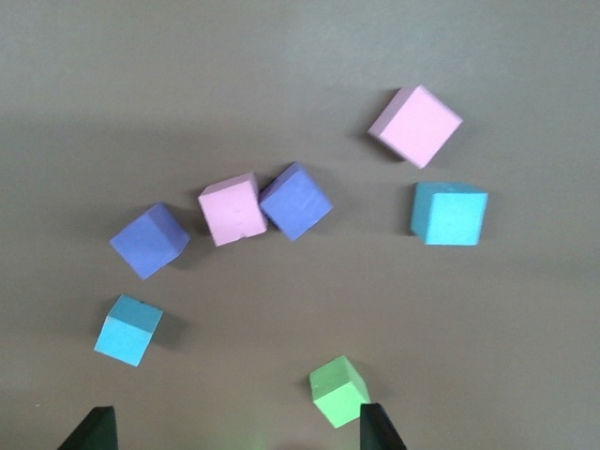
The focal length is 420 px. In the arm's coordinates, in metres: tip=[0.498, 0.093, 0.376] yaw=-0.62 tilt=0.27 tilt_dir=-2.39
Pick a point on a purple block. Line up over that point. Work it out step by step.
Purple block: at (153, 240)
Going straight down, the gripper lands at: (269, 205)
Offset right in the image ≈ -0.135 m
Offset up in the image ≈ -0.041 m
Image right, in the arm's axes = (cos(yaw), sin(yaw)) = (cos(-0.62), sin(-0.62)) = (0.814, -0.581)
Image up, in the arm's axes = (-sin(yaw), cos(yaw)) = (0.581, 0.814)
Move = offset right · image right + offset up · image up = -0.135 · (0.814, -0.581) + (-0.041) · (0.581, 0.814) = (-0.134, 0.045) m
Goal = tip + move = (0.498, 0.093) + (-0.134, 0.045) = (0.364, 0.138) m
Distance to move = √((-0.134)² + 0.045²) = 0.141 m
Lined up before moving (within 0.02 m)? 0.141 ≥ 0.02, so no
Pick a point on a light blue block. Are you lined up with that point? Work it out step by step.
Light blue block: at (449, 209)
Going straight down, the gripper lands at: (269, 205)
Offset right in the image ≈ 0.199 m
Offset up in the image ≈ -0.005 m
Image right, in the arm's axes = (cos(yaw), sin(yaw)) = (cos(-0.62), sin(-0.62)) = (0.814, -0.581)
Image up, in the arm's axes = (-sin(yaw), cos(yaw)) = (0.581, 0.814)
Move = offset right · image right + offset up · image up = 0.199 · (0.814, -0.581) + (-0.005) · (0.581, 0.814) = (0.159, -0.120) m
Goal = tip + move = (0.498, 0.093) + (0.159, -0.120) = (0.657, -0.027) m
Distance to move = √(0.159² + (-0.120)²) = 0.199 m
Lined up (within 0.02 m)? 0.199 ≥ 0.02, so no
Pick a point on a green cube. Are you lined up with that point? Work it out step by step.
Green cube: at (340, 388)
Going straight down, the gripper lands at: (269, 205)
Offset right in the image ≈ 0.092 m
Offset up in the image ≈ -0.253 m
Image right, in the arm's axes = (cos(yaw), sin(yaw)) = (cos(-0.62), sin(-0.62)) = (0.814, -0.581)
Image up, in the arm's axes = (-sin(yaw), cos(yaw)) = (0.581, 0.814)
Move = offset right · image right + offset up · image up = 0.092 · (0.814, -0.581) + (-0.253) · (0.581, 0.814) = (-0.072, -0.259) m
Goal = tip + move = (0.498, 0.093) + (-0.072, -0.259) = (0.426, -0.166) m
Distance to move = √((-0.072)² + (-0.259)²) = 0.269 m
Lined up (within 0.02 m)? 0.269 ≥ 0.02, so no
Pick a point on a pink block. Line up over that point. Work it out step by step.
Pink block: at (416, 125)
Going straight down, the gripper lands at: (269, 205)
Offset right in the image ≈ 0.150 m
Offset up in the image ≈ 0.084 m
Image right, in the arm's axes = (cos(yaw), sin(yaw)) = (cos(-0.62), sin(-0.62)) = (0.814, -0.581)
Image up, in the arm's axes = (-sin(yaw), cos(yaw)) = (0.581, 0.814)
Move = offset right · image right + offset up · image up = 0.150 · (0.814, -0.581) + 0.084 · (0.581, 0.814) = (0.171, -0.019) m
Goal = tip + move = (0.498, 0.093) + (0.171, -0.019) = (0.669, 0.074) m
Distance to move = √(0.171² + (-0.019)²) = 0.172 m
Lined up before moving (within 0.02 m)? 0.172 ≥ 0.02, so no
